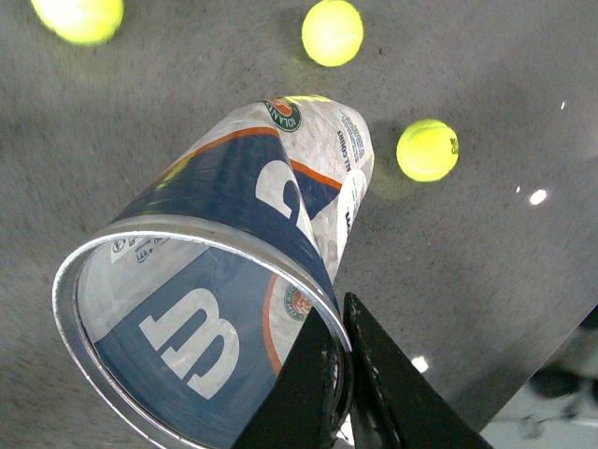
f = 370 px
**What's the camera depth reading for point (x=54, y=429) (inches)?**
10.7 inches

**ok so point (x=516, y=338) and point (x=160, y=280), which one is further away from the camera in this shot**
point (x=516, y=338)

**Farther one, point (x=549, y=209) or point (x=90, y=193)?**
point (x=549, y=209)

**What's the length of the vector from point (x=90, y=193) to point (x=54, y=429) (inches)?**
7.3 inches

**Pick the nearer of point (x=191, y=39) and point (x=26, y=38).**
point (x=26, y=38)

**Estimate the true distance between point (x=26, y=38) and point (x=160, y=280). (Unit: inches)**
13.4 inches

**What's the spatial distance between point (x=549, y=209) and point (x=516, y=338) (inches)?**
7.9 inches

